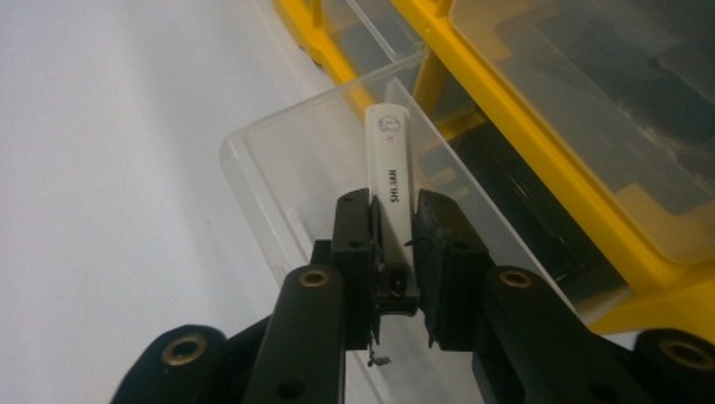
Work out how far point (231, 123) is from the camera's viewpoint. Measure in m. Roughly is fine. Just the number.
0.26
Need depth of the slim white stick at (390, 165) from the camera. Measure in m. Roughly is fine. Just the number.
0.10
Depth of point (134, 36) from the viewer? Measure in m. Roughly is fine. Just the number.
0.29
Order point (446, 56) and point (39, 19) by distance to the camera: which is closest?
point (446, 56)
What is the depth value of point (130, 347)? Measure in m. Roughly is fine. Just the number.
0.20
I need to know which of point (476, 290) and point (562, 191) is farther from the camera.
point (562, 191)
